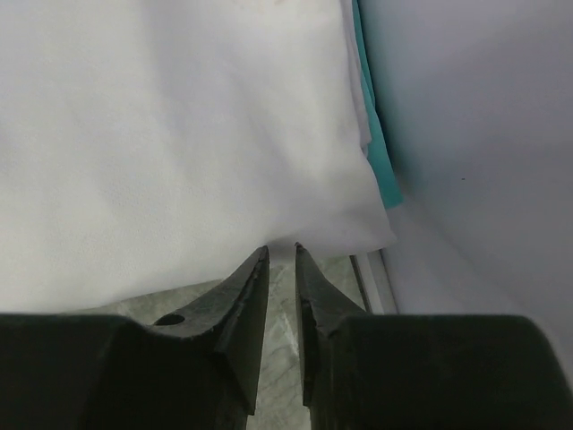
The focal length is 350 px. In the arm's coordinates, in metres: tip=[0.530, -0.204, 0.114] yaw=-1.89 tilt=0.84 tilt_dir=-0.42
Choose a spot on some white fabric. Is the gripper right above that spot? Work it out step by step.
White fabric: pixel (180, 134)
Spot straight below the gripper: (278, 250)
Error right in the image ≈ -0.045 m
Error up in the image ≈ 0.053 m
Image right, in the arm's axes = (cos(yaw), sin(yaw)) = (cos(-1.89), sin(-1.89)) = (-0.314, -0.949)
Image up, in the arm's axes = (-sin(yaw), cos(yaw)) = (0.949, -0.314)
Move = error right × image right + error up × image up = -0.045 × (-0.314, -0.949) + 0.053 × (0.949, -0.314) = (0.064, 0.026) m
Goal = tip + move = (0.530, -0.204) + (0.064, 0.026) = (0.594, -0.178) m
Distance to move = √(0.064² + 0.026²) = 0.069 m
Lined up (within 0.02 m)? 0.069 ≥ 0.02, so no
